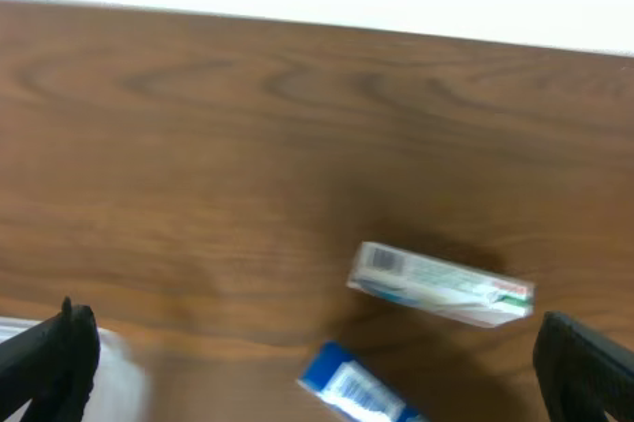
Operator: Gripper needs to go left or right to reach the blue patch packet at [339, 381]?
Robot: right
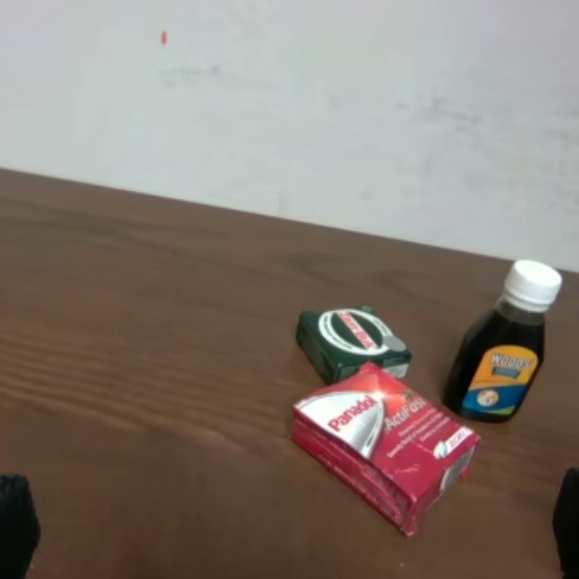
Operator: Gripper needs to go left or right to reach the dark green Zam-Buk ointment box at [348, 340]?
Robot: right
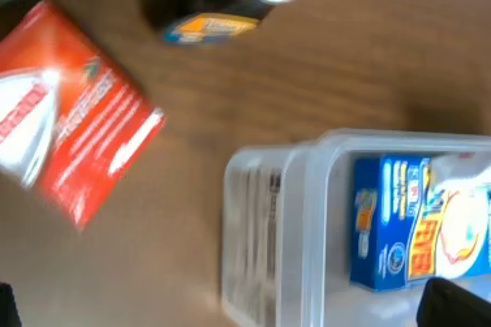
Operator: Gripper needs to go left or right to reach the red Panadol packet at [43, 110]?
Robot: left
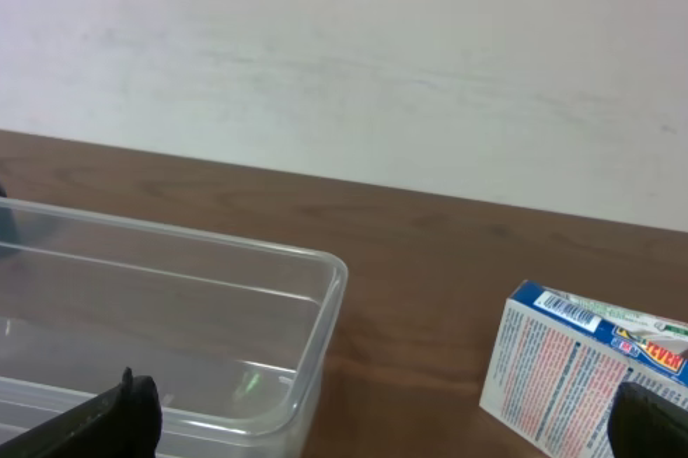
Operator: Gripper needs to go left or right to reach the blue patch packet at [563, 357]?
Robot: right
